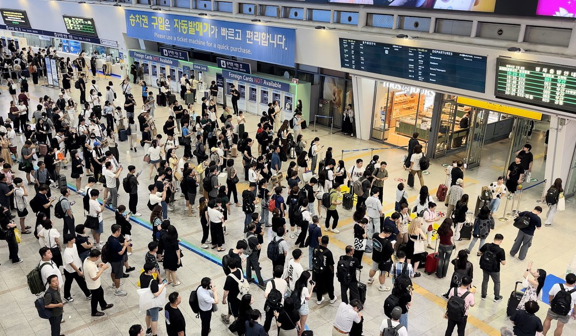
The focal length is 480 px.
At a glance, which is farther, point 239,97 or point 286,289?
point 239,97

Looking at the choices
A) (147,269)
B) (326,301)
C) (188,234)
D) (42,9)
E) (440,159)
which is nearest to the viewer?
(147,269)

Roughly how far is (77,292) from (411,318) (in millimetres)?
6517

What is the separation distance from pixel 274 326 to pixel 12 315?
4831 millimetres

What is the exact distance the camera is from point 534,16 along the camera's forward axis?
12.8m

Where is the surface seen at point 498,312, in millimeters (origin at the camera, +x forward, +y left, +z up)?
(9078, -3999, -2756)

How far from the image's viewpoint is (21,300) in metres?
9.21

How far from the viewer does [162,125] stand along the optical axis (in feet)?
70.8

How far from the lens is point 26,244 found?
11203mm

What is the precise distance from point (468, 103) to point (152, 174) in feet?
35.5

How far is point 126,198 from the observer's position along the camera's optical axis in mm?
13820

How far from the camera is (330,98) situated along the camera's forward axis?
69.7ft

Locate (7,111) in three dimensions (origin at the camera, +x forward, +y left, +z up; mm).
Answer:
(23250, 13685, 2774)

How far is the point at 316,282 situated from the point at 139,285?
10.4 ft

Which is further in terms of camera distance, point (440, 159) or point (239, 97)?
point (239, 97)

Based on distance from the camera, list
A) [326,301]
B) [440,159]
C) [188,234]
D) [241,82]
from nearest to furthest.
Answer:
[326,301], [188,234], [440,159], [241,82]

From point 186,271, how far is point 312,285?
11.4 ft

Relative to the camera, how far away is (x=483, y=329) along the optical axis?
864 centimetres

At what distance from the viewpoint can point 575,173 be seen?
14.1 meters

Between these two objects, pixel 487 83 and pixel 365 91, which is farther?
pixel 365 91

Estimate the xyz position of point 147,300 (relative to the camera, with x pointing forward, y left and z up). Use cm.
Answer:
(750, 222, -209)

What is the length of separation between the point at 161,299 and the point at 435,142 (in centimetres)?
1283

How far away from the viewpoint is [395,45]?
16.0 meters
